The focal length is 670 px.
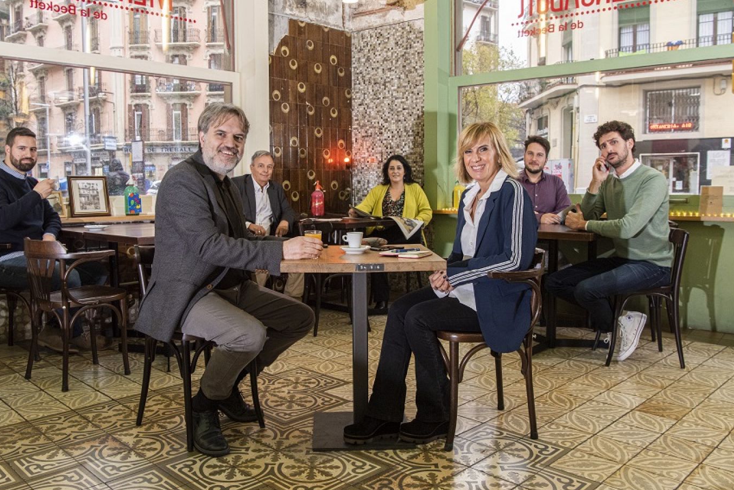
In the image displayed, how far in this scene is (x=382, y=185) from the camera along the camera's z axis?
625 cm

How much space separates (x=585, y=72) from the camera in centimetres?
565

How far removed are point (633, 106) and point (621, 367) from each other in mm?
2380

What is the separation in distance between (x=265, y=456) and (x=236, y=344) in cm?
49

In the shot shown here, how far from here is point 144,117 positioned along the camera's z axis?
568cm

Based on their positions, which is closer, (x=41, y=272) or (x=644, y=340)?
(x=41, y=272)

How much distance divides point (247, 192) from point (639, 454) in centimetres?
360

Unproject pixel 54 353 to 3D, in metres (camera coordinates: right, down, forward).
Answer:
(-2.16, 0.75, 4.52)

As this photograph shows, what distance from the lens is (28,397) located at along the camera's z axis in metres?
3.53

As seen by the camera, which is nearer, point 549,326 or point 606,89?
point 549,326

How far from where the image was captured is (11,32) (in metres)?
4.82

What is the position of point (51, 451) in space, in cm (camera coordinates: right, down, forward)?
(-135, 88, 280)

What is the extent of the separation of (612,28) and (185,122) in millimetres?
3726

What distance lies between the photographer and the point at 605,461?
2.75 metres

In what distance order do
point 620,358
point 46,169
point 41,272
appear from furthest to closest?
1. point 46,169
2. point 620,358
3. point 41,272

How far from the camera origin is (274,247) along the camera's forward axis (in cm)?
263

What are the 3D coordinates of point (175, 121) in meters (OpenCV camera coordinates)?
(-1.70, -1.10, 5.87)

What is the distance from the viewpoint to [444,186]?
649 centimetres

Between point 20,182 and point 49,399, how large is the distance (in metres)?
1.71

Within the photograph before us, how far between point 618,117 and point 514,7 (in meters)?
1.44

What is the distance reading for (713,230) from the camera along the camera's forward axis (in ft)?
16.6

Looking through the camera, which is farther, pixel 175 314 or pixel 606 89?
pixel 606 89

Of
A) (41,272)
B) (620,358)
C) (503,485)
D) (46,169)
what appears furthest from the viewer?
(46,169)
